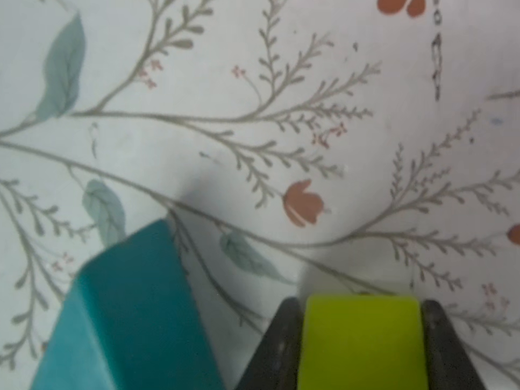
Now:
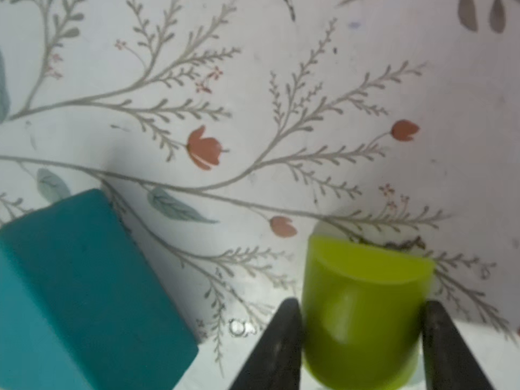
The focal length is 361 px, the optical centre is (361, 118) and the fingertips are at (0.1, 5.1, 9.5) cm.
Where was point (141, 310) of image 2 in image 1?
[192, 372]
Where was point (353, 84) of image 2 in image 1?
[481, 177]
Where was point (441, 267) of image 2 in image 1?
out of view
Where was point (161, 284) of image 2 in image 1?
[208, 340]
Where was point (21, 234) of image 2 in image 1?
[101, 270]
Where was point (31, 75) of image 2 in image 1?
[117, 74]
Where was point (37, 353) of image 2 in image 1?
out of view
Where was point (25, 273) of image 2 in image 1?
[99, 318]
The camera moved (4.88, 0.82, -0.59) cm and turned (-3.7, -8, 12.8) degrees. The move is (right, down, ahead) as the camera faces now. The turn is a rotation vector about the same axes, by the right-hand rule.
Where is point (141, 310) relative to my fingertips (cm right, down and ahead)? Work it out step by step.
Same point in image 1: (192, 372)
Lens distortion: small
Without the rotation = (192, 372) rotated by (3.7, 8, -12.8) degrees = (307, 352)
Parallax in x = 307 - 141 = 166 px
Pixels from centre = 307 - 361 = -54 px
Depth = (focal length * move right - pixels from centre * move ahead) / parallax = (361 * 4.88 - (-54) * (-0.59)) / 166 = (1761.68 - 31.86) / 166 = 1729.82 / 166 = 10.4 cm
Right of the camera ~ -6.4 cm
Down from the camera ~ 5.2 cm
From the fingertips = (right, down, depth) - fingertips = (-6.4, 5.2, 10.4) - (0.1, 5.1, 9.5) = (-6.5, 0.1, 0.9) cm
Between the fingers? no
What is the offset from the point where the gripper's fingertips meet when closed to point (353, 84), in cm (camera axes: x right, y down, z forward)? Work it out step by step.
Same point in image 1: (481, 177)
Lens distortion: small
Without the rotation = (481, 177) rotated by (3.7, 8, -12.8) degrees = (547, 121)
Parallax in x = 547 - 353 = 194 px
Pixels from centre = 547 - 361 = 186 px
Depth = (focal length * move right - pixels from centre * move ahead) / parallax = (361 * 4.88 - 186 * (-0.59)) / 194 = (1761.68 - (-109.74)) / 194 = 1871.42 / 194 = 9.6 cm
Right of the camera = (x - centre x) * depth / focal length = (353 - 361) * 9.6 / 361 = -0.2 cm
Down from the camera = (y - centre y) * depth / focal length = (84 - 118) * 9.6 / 361 = -0.9 cm
From the fingertips = (right, down, depth) - fingertips = (-0.2, -0.9, 9.6) - (0.1, 5.1, 9.5) = (-0.3, -6.0, 0.1) cm
Between the fingers? no
